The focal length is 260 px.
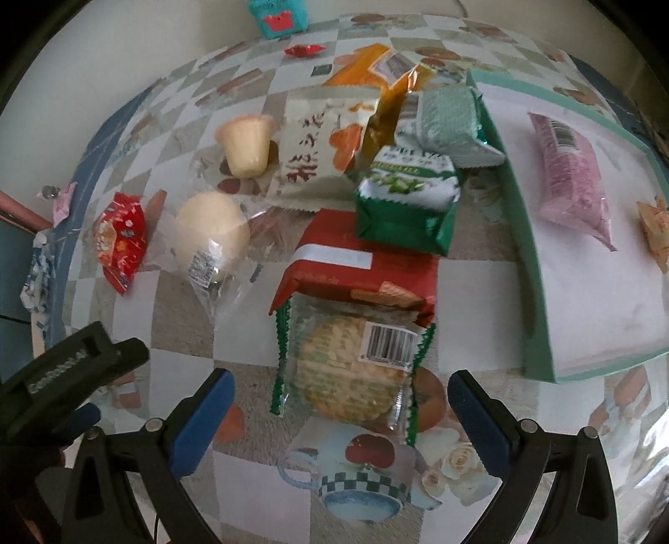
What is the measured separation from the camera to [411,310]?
11.4 cm

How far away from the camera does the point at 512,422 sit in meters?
0.062

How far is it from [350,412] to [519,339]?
0.332 ft

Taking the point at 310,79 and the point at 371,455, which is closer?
the point at 371,455

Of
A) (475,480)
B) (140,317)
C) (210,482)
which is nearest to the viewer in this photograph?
(475,480)

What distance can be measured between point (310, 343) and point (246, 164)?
12.6cm

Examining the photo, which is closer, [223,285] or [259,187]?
[223,285]

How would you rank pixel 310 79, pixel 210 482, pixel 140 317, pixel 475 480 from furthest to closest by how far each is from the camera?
pixel 310 79 > pixel 140 317 > pixel 210 482 > pixel 475 480

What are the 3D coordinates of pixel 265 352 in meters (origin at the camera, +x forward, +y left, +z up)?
(0.140, 0.042, -0.033)

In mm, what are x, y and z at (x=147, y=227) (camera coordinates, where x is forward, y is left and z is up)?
(183, 177, 63)

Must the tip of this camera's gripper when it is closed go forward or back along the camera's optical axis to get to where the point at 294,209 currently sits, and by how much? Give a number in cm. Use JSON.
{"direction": "forward", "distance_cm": 2.6}

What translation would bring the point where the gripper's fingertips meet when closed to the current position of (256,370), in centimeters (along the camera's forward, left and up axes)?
(1.0, 4.9, -0.7)

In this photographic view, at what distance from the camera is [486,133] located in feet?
0.392

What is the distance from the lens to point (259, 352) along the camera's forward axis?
0.462ft

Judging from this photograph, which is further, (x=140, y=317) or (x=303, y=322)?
(x=140, y=317)

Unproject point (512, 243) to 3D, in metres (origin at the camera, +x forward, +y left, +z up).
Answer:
(0.128, -0.105, 0.031)

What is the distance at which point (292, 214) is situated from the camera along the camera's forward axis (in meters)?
0.155

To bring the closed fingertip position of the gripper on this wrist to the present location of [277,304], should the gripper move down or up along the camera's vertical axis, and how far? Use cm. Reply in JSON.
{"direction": "up", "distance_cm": 3.2}

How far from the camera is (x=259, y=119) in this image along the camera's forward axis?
0.141 metres

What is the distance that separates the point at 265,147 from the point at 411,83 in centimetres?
12.1

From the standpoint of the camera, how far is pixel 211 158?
0.604ft

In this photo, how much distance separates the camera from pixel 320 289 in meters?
0.115

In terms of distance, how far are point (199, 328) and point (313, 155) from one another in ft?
0.424

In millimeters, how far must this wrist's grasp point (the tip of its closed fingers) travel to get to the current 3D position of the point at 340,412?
27

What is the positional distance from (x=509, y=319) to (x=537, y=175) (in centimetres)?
11.1

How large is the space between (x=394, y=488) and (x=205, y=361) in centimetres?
13.7

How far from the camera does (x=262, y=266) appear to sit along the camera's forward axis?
137 mm
